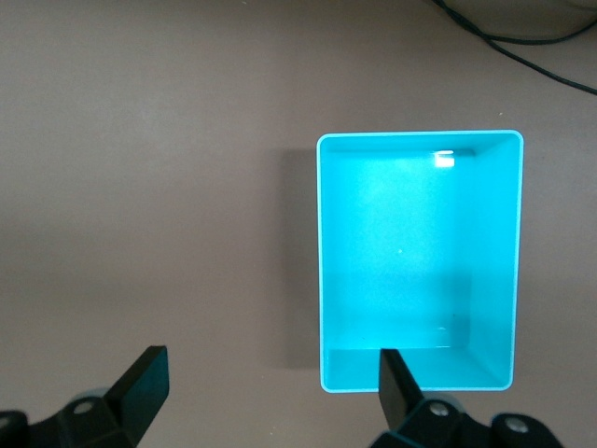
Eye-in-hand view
lens-to-pixel (524, 118) distance (meters) ... 0.511
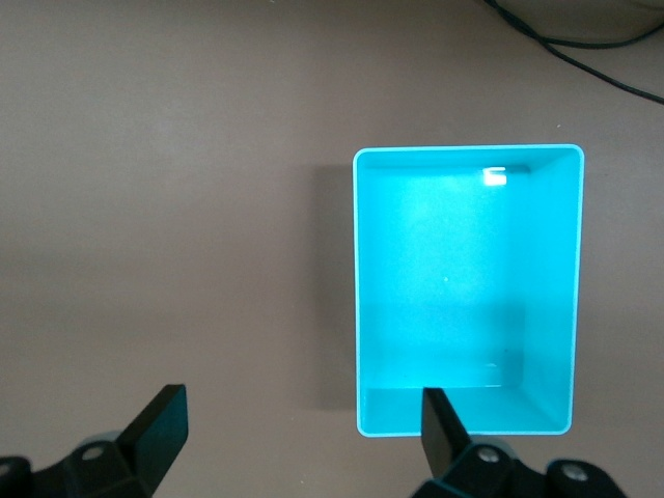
lens-to-pixel (384, 240) distance (meters) ... 0.528
